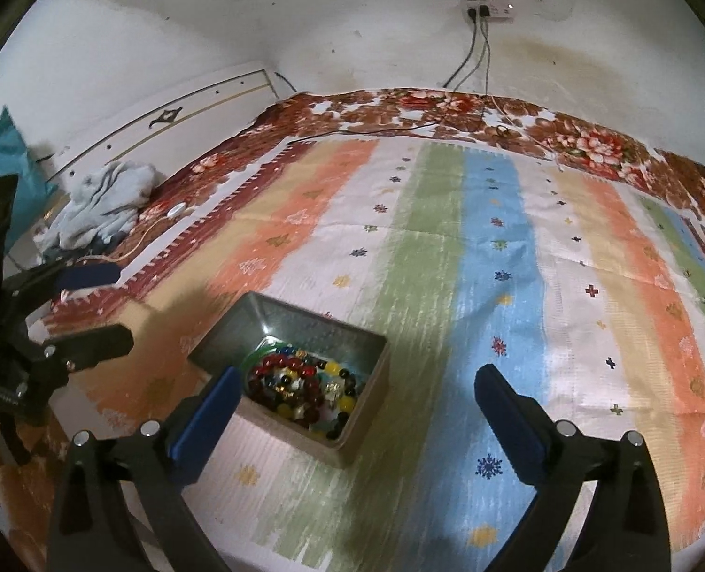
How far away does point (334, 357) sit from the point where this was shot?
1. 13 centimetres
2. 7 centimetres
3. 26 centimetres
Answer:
3.
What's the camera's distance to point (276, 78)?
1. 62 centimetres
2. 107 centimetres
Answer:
2.
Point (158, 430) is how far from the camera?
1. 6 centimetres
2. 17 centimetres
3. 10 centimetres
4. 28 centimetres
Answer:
1.
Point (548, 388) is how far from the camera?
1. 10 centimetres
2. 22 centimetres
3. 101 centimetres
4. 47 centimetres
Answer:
2.
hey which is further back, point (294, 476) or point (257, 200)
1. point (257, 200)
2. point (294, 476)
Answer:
1.
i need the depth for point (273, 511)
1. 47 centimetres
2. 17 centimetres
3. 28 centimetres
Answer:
2.
